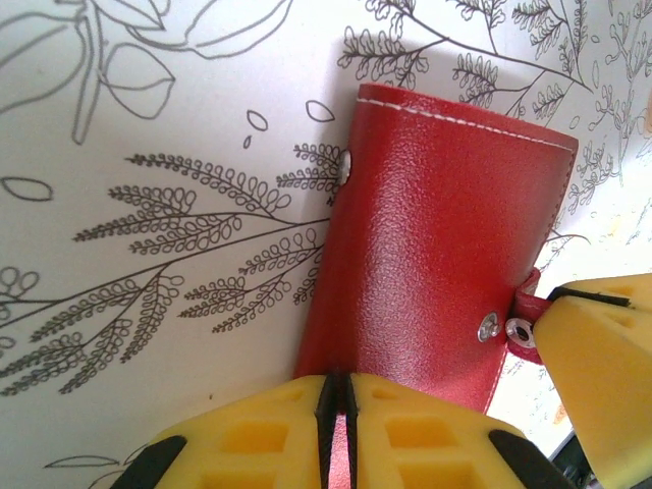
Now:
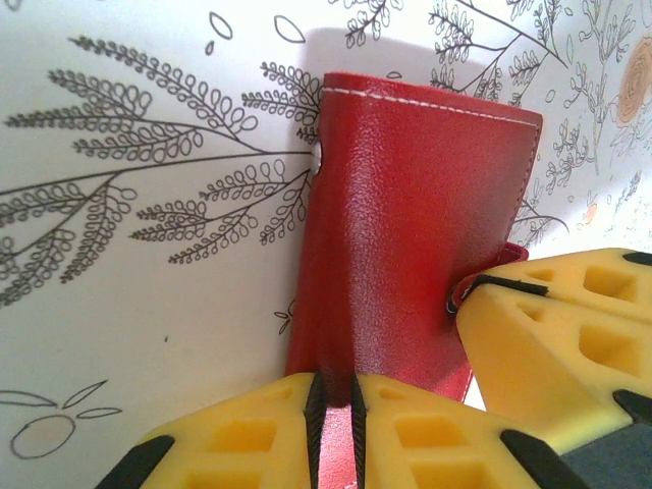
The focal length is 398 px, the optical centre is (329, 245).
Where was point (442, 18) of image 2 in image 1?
[466, 72]
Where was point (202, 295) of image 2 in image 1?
[241, 356]
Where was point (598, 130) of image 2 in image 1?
[624, 145]
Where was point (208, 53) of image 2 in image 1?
[246, 147]
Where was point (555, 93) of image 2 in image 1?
[580, 118]
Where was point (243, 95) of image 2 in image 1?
[278, 177]
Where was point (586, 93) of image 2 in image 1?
[612, 112]
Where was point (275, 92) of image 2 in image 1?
[307, 169]
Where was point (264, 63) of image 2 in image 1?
[297, 146]
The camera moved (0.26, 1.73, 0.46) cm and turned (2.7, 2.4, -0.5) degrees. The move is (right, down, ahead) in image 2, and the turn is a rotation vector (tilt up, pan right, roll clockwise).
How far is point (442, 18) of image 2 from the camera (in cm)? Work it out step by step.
Match in image 1: (466, 72)
Lens distortion: small
Corrected for the turn = (466, 72) rotated by (-2.7, -2.4, 0.5) degrees = (447, 97)
Disparity in y = 97 − 18 = 79 px
Pixels from centre = 97 − 245 = -148 px
Depth = (focal length × move down − pixels from centre × move ahead) / disparity = (398 × 1.73 − (-148) × 0.46) / 79 = (688.54 − (-68.08)) / 79 = 756.62 / 79 = 9.6 cm
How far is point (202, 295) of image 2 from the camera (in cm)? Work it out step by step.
Match in image 1: (241, 356)
Lens distortion: small
Corrected for the turn = (241, 356) rotated by (-2.7, -2.4, 0.5) degrees = (221, 377)
Disparity in y = 377 − 295 = 82 px
Pixels from centre = 377 − 245 = 132 px
Depth = (focal length × move down − pixels from centre × move ahead) / disparity = (398 × 1.73 − 132 × 0.46) / 82 = (688.54 − 60.72) / 82 = 627.82 / 82 = 7.7 cm
